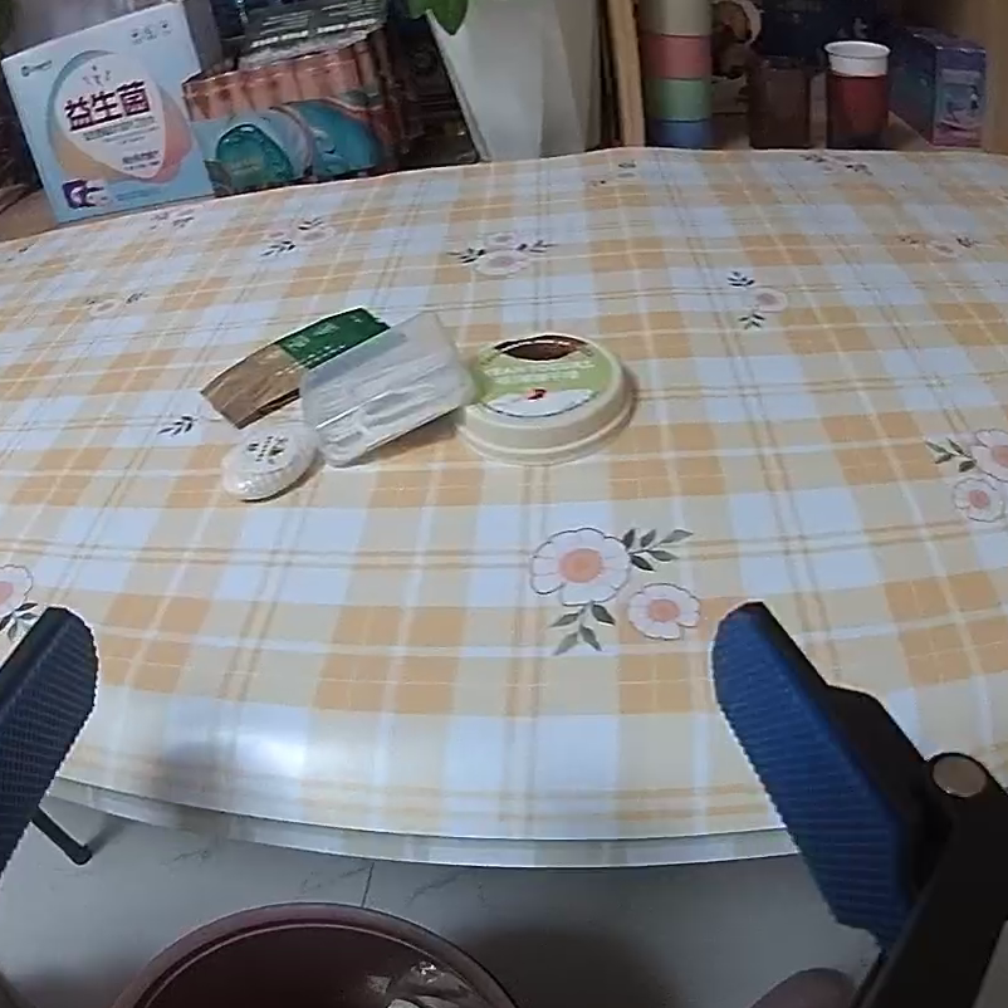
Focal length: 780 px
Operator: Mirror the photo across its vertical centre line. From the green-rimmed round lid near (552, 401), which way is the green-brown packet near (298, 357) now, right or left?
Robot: Right
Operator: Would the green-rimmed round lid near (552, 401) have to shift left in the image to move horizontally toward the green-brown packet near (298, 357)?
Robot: Yes
